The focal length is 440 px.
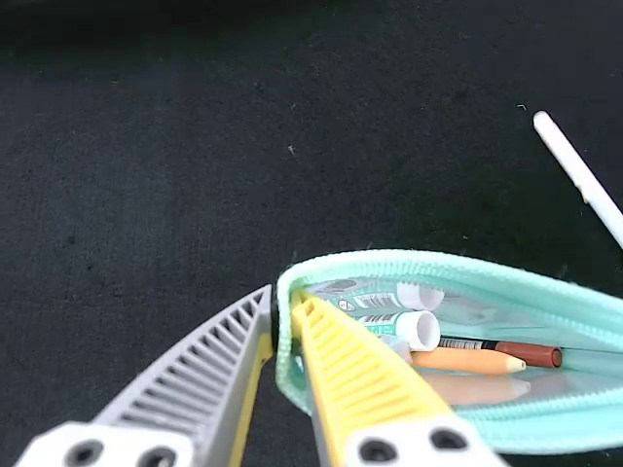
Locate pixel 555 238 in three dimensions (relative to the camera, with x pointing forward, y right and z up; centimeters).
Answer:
(29.0, 16.6, -0.7)

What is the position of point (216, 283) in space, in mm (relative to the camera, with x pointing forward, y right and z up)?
(288, -55, -36)

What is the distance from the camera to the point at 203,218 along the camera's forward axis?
29.5 cm

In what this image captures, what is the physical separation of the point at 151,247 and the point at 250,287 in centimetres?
7.1

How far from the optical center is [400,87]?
0.307m

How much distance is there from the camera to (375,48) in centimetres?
31.2

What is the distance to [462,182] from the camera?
11.65 inches

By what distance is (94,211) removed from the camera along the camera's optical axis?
298mm

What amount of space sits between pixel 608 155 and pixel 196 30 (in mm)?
297

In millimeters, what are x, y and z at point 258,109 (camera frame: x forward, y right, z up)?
(307, -29, 82)

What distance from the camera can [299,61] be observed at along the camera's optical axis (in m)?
0.311

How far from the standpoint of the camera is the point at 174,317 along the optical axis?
0.285 m

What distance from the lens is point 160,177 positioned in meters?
0.300

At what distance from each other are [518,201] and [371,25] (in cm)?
15.8

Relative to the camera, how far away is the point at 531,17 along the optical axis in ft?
1.034

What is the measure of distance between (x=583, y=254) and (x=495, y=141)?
0.303 feet

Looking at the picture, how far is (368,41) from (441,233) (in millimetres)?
144

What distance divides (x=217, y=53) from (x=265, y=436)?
258 mm
